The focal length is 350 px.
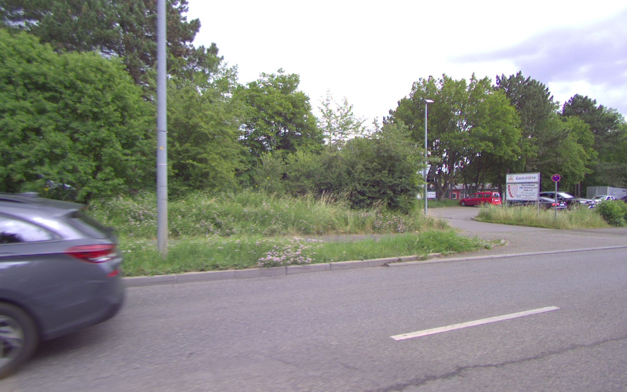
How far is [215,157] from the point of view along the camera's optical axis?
41.4ft

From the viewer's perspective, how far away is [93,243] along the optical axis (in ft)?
10.3

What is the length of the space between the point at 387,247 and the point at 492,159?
38.8 meters

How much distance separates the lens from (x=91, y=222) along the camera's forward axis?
3.28 metres

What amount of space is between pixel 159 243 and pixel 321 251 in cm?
481

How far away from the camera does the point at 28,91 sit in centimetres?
996

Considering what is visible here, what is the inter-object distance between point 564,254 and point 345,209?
24.3 feet

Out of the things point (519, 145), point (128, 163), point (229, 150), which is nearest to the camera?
point (128, 163)

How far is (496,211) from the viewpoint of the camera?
23.6 metres

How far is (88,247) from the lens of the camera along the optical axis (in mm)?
3067

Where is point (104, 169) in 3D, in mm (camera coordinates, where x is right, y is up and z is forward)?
(-6350, 781, 10573)

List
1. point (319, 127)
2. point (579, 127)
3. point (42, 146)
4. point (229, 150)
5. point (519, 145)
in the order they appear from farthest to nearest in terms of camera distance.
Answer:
point (579, 127)
point (519, 145)
point (319, 127)
point (229, 150)
point (42, 146)

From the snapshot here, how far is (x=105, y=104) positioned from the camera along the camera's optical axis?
1042 cm

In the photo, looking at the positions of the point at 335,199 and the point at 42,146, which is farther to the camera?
the point at 335,199

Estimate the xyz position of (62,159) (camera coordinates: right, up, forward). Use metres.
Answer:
(-7.14, 1.00, 9.93)

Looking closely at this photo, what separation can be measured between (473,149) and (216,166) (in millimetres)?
30493

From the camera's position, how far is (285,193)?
15958 mm

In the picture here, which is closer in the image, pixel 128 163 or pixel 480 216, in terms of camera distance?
pixel 128 163

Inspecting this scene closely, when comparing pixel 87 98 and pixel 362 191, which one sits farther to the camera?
pixel 362 191

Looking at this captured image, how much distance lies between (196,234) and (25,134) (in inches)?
419

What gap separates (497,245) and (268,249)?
7.92 meters

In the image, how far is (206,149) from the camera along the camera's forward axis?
12921 millimetres

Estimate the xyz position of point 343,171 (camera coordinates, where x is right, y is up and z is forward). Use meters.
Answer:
(1.38, 1.08, 16.28)
